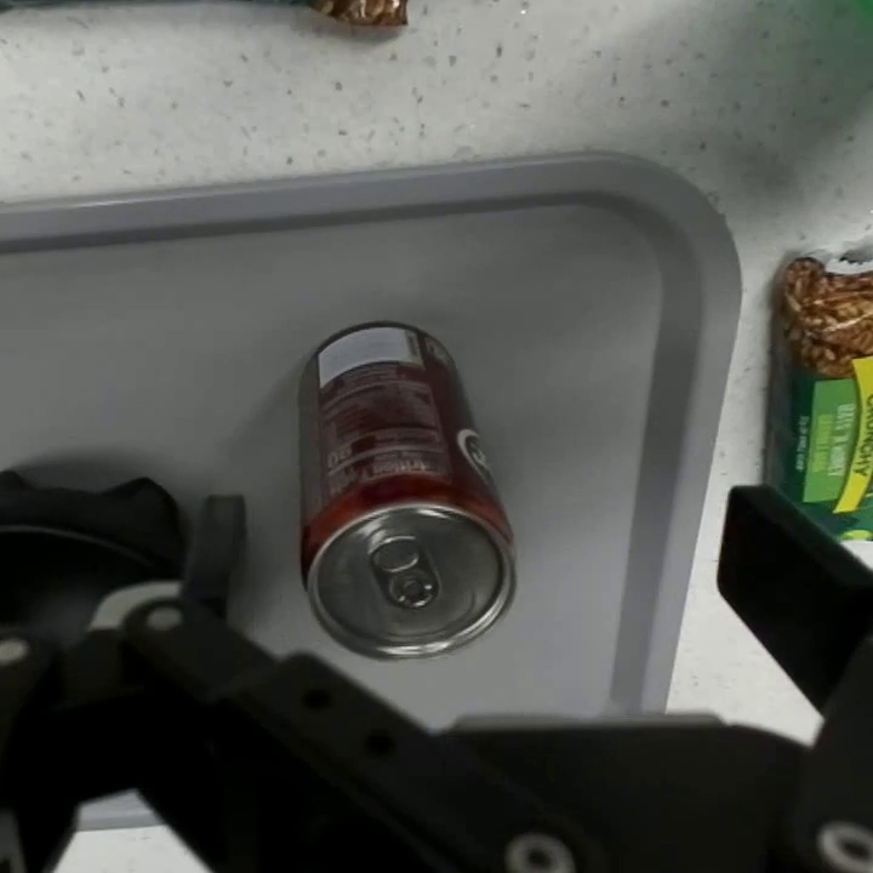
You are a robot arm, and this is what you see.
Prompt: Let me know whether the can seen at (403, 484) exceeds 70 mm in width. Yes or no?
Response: No.

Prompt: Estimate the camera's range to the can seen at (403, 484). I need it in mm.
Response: 223 mm.

